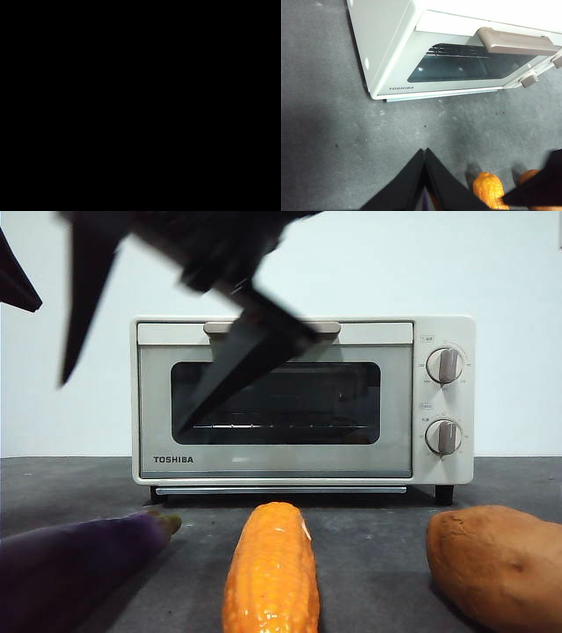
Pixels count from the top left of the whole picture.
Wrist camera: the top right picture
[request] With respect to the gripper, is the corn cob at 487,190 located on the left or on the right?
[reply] right
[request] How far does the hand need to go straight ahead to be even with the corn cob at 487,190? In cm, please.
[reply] 14.3 cm
